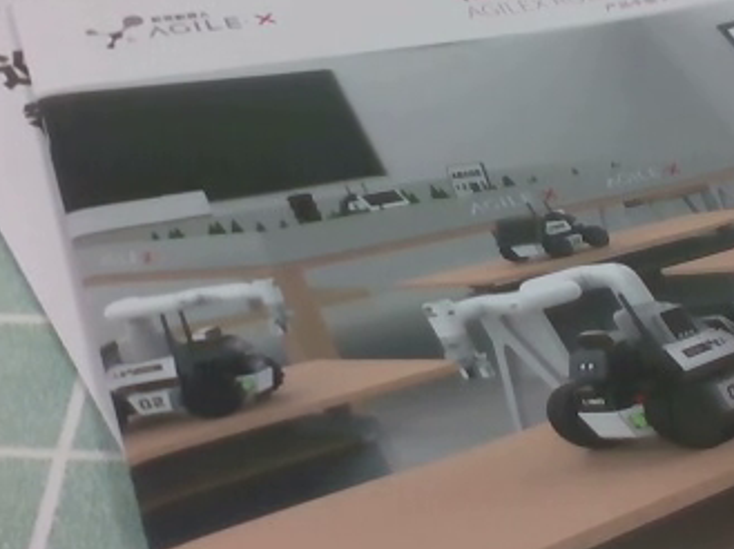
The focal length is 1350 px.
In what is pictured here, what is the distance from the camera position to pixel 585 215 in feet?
1.078

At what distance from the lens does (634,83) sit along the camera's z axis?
374 mm

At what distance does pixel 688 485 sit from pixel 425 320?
0.069m

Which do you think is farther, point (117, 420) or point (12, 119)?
point (12, 119)

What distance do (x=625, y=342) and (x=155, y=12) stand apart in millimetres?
189

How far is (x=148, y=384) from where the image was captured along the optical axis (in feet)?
0.937

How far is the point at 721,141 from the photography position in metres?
0.351

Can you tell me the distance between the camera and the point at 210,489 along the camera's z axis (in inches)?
10.43

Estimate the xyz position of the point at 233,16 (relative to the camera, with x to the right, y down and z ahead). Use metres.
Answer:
(-0.039, -0.076, 0.404)

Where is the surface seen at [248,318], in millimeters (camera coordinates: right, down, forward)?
(-26, 10, 300)

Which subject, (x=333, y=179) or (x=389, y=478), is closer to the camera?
(x=389, y=478)

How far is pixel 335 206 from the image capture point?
0.331m

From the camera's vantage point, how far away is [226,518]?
25.9 centimetres

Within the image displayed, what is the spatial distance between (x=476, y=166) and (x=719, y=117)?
2.73 inches

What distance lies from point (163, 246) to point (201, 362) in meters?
0.042

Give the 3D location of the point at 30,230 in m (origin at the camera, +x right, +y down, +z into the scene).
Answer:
(-0.082, -0.011, 0.336)

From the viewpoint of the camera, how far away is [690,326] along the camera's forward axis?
0.295 m

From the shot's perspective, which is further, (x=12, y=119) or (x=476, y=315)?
(x=12, y=119)

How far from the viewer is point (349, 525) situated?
0.843ft

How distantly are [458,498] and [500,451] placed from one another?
1.5 cm

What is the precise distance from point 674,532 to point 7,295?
0.533ft
